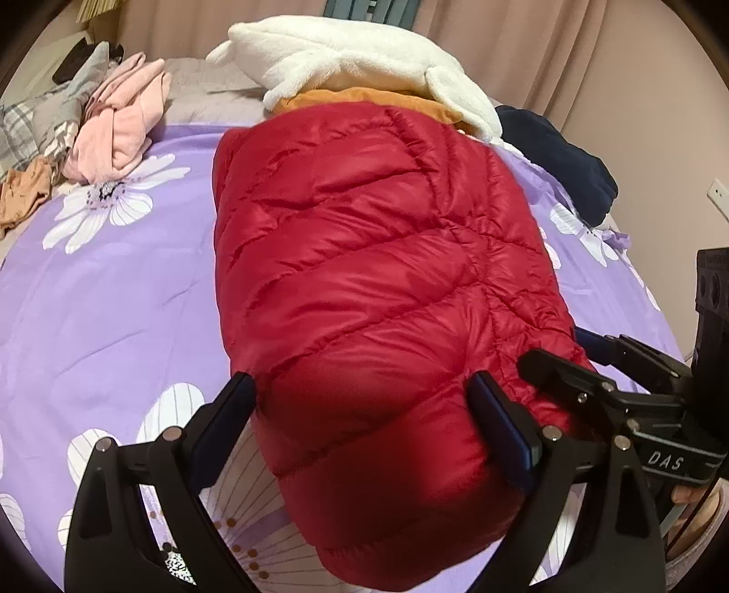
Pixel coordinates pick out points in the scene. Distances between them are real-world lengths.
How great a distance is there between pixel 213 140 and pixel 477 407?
1.601 ft

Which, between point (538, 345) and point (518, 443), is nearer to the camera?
point (518, 443)

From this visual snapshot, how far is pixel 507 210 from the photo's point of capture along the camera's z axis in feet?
0.466

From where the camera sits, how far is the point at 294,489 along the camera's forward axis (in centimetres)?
9.1

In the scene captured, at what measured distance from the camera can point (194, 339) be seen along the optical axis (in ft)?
0.583

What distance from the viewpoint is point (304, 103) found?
0.318m

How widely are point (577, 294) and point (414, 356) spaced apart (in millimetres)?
358

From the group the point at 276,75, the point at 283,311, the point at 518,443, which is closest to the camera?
the point at 518,443

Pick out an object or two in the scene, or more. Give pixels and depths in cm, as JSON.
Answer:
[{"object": "mustard-orange folded garment", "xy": [364, 95], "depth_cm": 34.4}]

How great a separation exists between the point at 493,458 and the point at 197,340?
196 mm

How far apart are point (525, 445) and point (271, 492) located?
139mm

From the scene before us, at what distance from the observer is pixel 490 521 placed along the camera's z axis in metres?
0.068

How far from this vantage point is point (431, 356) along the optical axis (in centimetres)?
10.1

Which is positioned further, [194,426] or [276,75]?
[276,75]

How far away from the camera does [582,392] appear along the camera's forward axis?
3.60 inches

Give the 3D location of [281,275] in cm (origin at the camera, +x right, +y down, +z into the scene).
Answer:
(-3.4, -1.0, 10.9)

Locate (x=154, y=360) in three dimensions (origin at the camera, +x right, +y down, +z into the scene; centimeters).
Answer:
(-15.3, 4.3, 15.9)

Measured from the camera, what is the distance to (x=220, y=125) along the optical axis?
35.0 cm
